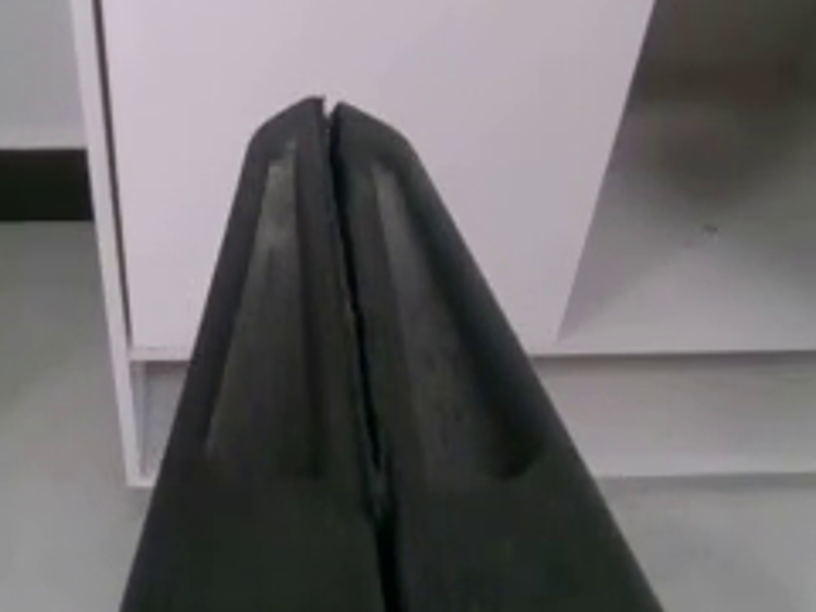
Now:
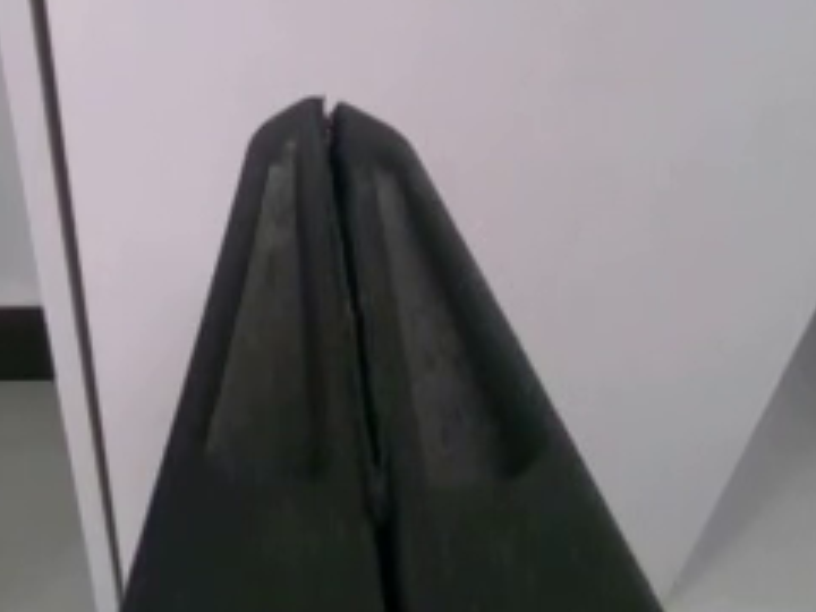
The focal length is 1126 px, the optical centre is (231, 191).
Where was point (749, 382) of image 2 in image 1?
[607, 101]
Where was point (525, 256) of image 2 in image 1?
out of view
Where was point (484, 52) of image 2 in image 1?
out of view
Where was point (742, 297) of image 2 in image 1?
[594, 22]
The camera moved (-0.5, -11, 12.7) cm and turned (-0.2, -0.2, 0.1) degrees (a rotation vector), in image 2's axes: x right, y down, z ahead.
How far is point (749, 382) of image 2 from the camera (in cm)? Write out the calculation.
Same point in image 1: (607, 101)
Lens distortion: small
Corrected for the turn = (607, 101) rotated by (0.2, 0.2, -0.1) degrees = (611, 96)
Disparity in y = 96 - 382 = -286 px
Pixels from centre = 96 - 191 = -95 px
Depth = (focal length · move down - pixels from centre · move ahead) / disparity = (1126 · (-11) - (-95) · 12.7) / (-286) = (-12386 - (-1206.5)) / (-286) = -11179.5 / (-286) = 39.1 cm
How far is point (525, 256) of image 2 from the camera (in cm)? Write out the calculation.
Same point in image 1: out of view, so can't triangulate
Depth ≈ 34.6 cm
